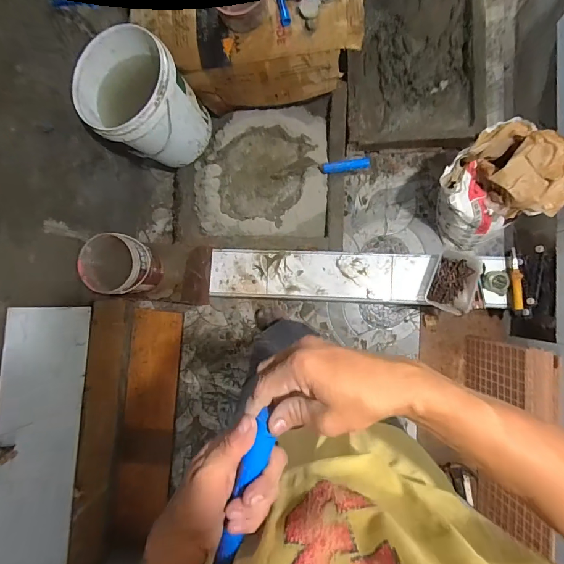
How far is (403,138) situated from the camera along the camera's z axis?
1211mm

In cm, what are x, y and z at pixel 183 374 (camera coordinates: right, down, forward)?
(-37.5, 35.4, 135.6)

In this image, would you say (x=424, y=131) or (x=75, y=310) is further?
(x=424, y=131)

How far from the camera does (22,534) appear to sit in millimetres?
920

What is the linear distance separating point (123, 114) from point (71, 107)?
0.473 ft

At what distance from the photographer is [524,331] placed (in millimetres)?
1081

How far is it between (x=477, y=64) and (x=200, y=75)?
0.882 m

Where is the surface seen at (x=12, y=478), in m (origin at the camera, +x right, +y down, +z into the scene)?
(-0.669, 0.488, 0.883)

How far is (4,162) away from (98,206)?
337mm

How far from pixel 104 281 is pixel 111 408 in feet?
1.570

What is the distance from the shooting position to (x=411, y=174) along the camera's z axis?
125.5 cm

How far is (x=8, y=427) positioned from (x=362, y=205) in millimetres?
1218

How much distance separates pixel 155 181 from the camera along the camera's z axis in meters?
1.412

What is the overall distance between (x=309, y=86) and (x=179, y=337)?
99.3 cm

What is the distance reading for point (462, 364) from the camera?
1.192 meters

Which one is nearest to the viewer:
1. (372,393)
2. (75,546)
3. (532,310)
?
(372,393)

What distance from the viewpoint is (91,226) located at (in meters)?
1.173

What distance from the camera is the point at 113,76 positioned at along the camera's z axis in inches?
41.05

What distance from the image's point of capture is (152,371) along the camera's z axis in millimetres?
1340

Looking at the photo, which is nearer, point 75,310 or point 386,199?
point 75,310

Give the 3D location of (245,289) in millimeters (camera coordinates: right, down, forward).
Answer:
(-120, 24, 1187)

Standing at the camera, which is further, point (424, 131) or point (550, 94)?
point (424, 131)

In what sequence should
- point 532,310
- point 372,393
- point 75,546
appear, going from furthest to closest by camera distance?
point 75,546
point 532,310
point 372,393
